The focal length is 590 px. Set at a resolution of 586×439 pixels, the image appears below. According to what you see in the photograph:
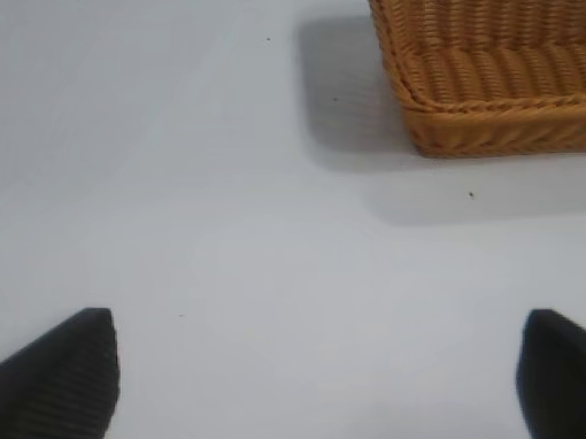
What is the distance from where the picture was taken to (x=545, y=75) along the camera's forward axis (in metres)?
0.520

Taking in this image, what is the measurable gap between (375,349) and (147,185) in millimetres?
223

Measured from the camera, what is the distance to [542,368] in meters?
0.111

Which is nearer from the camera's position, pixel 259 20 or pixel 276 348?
pixel 276 348

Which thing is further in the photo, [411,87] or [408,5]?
[408,5]

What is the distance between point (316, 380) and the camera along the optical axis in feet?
1.213

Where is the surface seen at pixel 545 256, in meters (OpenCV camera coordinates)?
(0.179, 0.027, 0.415)

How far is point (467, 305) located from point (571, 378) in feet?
0.998

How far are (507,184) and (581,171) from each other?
0.204ft

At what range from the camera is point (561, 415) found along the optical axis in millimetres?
105

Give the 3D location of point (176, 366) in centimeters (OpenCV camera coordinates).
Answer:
(-7.4, 9.3, 38.2)

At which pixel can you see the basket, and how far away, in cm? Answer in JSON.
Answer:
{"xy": [524, 129], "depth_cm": 42.3}

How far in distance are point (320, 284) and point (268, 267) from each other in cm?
4.0

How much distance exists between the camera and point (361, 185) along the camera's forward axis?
0.464 metres

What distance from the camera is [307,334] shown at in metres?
0.389

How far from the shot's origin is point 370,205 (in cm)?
45.1

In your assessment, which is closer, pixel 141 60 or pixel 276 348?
pixel 276 348

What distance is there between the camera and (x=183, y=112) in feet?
1.720
